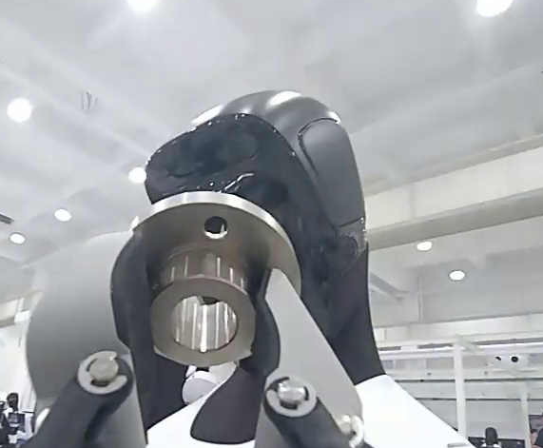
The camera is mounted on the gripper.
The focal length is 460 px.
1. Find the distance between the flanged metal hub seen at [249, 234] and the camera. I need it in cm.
approximately 12.9 cm
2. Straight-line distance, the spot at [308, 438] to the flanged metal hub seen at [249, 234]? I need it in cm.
approximately 6.2 cm
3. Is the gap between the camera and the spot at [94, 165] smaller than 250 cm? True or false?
false
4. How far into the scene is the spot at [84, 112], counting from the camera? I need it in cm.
approximately 422.3 cm
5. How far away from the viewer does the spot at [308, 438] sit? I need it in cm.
approximately 8.0 cm
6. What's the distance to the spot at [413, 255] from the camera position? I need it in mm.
approximately 6261 mm
